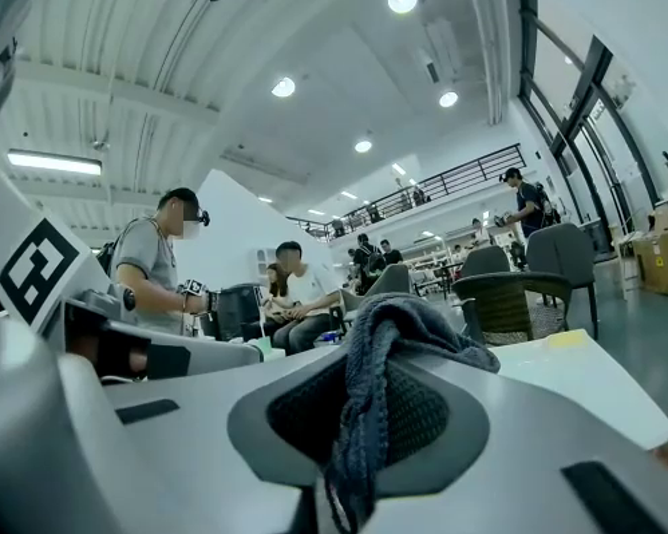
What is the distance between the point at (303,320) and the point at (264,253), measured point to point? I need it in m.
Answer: 2.98 meters
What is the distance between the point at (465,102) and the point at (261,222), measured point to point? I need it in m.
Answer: 6.01 meters
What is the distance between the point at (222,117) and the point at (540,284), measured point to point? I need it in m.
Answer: 2.50 meters
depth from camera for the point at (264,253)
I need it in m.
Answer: 4.17 meters
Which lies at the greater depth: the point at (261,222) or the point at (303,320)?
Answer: the point at (261,222)
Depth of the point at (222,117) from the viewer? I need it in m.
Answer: 1.52 meters
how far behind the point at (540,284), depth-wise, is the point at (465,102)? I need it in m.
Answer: 3.14 meters
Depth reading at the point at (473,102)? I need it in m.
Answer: 3.57 meters
